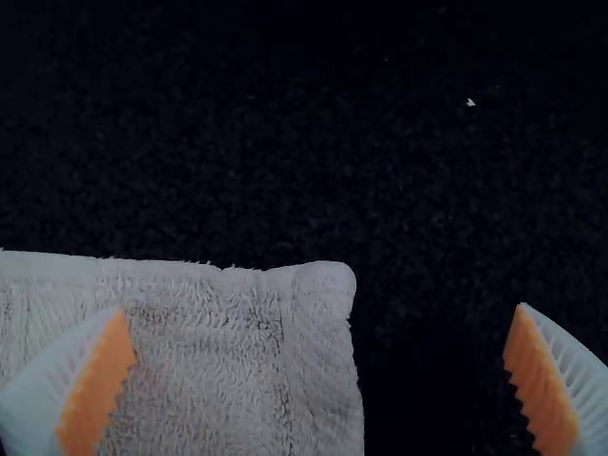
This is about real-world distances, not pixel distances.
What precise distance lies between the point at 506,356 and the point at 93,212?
11.0 cm

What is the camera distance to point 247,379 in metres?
0.114

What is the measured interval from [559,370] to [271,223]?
76mm

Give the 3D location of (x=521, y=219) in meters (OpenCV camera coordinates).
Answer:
(0.058, -0.005, 0.134)

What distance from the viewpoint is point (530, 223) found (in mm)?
134

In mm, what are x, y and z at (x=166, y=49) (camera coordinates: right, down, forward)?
(-42, -55, 140)

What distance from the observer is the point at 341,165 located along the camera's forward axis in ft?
0.438

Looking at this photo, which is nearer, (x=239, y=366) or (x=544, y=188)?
(x=239, y=366)

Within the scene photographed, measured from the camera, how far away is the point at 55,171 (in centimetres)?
12.5

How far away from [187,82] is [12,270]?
71mm

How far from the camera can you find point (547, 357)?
0.100 m

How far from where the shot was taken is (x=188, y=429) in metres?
0.109

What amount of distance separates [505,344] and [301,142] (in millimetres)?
74

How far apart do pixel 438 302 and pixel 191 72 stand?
3.58 inches

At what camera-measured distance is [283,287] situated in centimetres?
11.8

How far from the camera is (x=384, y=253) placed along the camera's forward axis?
0.127 meters

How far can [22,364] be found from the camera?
0.108m

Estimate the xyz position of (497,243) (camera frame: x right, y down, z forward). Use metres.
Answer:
(0.049, 0.002, 0.131)

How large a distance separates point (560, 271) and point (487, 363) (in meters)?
0.035
